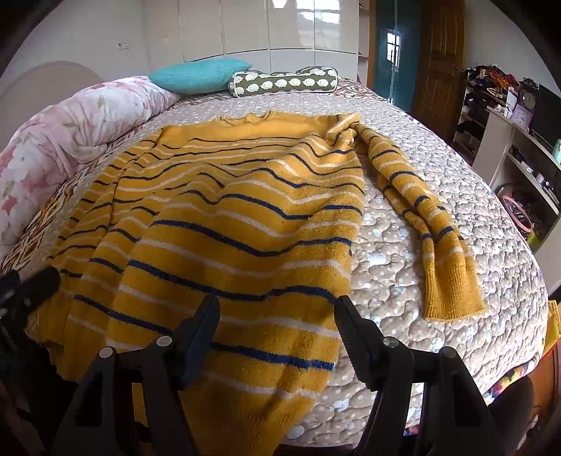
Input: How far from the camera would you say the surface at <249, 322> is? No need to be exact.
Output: 13 centimeters, roughly.
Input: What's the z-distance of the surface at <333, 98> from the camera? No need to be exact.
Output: Around 59 centimeters.
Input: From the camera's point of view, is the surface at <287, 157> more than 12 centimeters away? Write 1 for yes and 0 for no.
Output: 1
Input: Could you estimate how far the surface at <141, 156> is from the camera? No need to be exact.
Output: Close to 30 centimeters.
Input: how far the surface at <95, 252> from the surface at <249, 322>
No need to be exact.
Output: About 17 centimeters apart.
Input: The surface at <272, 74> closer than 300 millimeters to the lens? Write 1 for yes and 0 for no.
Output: 0
